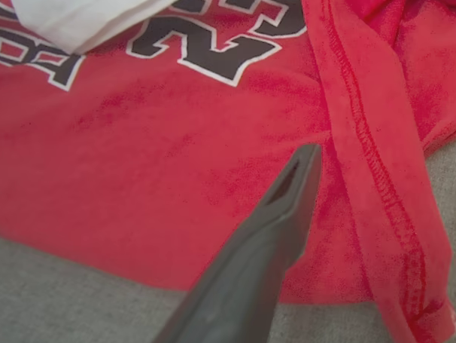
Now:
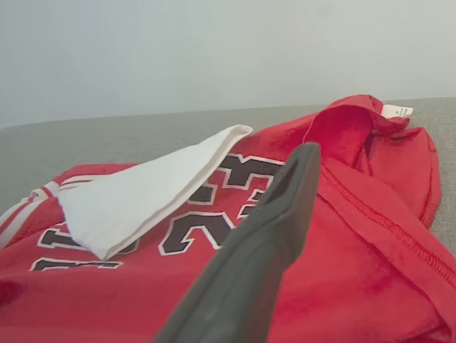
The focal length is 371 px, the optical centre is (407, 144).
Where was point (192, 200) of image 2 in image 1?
[176, 7]
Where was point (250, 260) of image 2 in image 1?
on the gripper
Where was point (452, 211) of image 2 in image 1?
out of view
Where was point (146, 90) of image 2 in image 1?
out of view
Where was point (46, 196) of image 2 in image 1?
out of view
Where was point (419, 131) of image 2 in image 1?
out of view
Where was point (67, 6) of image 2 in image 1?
out of view
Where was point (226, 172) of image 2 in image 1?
out of view
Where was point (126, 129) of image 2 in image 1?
out of view
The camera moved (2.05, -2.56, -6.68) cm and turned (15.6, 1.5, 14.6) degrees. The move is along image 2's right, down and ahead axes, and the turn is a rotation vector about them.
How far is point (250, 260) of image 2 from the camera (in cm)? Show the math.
Same point in image 1: it moves with the camera, so can't triangulate
Depth ~ 7.1 cm
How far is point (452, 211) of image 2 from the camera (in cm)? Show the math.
Same point in image 1: out of view, so can't triangulate
Depth ~ 27.0 cm
